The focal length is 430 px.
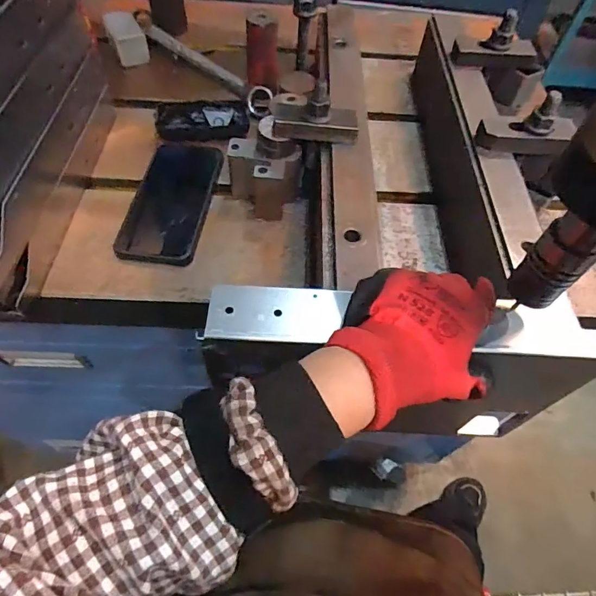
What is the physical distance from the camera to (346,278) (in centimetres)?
33.1

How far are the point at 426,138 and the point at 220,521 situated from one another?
50.8cm

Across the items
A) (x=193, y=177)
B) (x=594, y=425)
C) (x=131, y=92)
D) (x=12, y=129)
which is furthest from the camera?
(x=594, y=425)

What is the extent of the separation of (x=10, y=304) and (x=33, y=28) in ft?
0.766

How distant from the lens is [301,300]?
31.7 centimetres

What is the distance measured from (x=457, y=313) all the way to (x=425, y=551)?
42.3 centimetres

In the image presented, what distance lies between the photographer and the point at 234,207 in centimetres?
47.4

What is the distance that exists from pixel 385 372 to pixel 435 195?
1.123ft

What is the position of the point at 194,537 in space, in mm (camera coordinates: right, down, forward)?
(-50, 116, 208)

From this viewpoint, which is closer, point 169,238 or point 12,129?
point 12,129

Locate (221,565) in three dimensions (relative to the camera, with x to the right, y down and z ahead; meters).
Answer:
(-0.038, 0.134, 0.213)

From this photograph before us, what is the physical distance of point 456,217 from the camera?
1.614ft

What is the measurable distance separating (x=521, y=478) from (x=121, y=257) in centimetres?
112.6

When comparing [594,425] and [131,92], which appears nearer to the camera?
[131,92]

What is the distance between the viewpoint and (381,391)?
0.238 meters

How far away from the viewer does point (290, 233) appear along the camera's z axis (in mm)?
459

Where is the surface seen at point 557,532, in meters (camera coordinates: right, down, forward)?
(0.571, 0.515, 0.942)

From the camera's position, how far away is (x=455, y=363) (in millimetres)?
274

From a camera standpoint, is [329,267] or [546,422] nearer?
[329,267]

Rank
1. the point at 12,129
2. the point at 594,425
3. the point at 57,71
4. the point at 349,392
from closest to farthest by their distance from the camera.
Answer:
1. the point at 349,392
2. the point at 12,129
3. the point at 57,71
4. the point at 594,425

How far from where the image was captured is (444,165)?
20.75 inches

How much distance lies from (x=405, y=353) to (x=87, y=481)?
0.180 meters

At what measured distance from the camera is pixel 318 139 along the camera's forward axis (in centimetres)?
41.9
